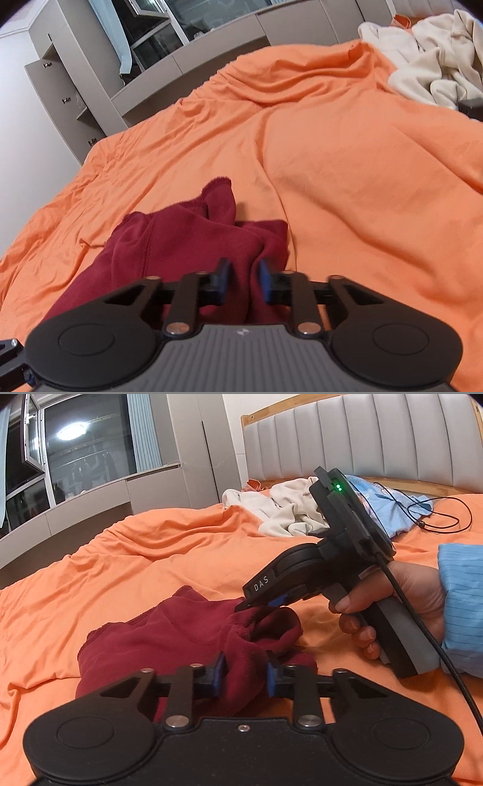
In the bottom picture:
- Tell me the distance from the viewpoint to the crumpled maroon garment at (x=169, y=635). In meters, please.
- 0.218 meters
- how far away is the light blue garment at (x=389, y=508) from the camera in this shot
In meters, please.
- 0.471 meters
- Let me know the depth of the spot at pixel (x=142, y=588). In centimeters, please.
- 48.7 centimeters
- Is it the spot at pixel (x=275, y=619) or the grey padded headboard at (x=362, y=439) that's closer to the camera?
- The spot at pixel (x=275, y=619)
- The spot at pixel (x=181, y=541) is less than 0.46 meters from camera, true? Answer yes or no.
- No
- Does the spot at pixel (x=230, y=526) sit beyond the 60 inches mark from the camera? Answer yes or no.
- No
